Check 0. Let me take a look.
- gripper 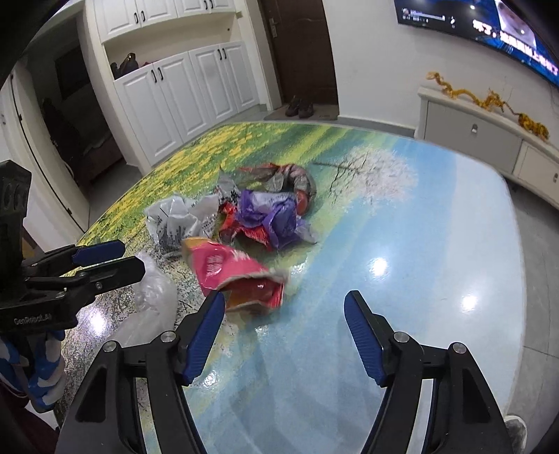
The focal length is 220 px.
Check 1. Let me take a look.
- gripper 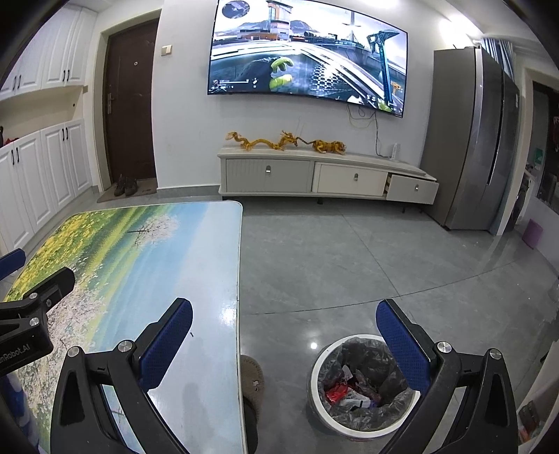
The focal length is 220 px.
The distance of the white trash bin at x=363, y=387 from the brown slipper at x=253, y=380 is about 30.6cm.
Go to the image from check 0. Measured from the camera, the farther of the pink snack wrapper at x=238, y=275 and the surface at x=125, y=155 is the surface at x=125, y=155.
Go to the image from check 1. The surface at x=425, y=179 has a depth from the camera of 148.4cm.
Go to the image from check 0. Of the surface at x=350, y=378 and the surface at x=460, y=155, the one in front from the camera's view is the surface at x=350, y=378.
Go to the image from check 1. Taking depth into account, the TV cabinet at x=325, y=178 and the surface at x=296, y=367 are 119.8cm apart.
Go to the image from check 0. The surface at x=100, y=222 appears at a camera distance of 29.2cm.
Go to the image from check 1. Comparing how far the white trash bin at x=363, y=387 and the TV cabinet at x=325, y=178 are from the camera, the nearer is the white trash bin.
